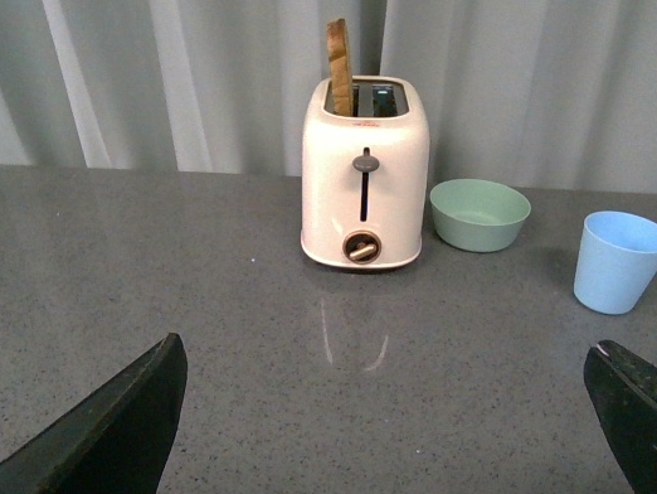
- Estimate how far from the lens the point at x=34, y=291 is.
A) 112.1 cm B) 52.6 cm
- B
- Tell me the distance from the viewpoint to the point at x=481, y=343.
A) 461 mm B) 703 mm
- A
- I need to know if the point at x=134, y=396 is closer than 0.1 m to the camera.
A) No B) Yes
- B
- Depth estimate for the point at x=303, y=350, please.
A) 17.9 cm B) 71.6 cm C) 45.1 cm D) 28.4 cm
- C
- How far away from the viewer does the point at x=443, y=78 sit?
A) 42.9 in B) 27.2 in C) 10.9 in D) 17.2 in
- B
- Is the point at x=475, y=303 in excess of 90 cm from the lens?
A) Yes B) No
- B
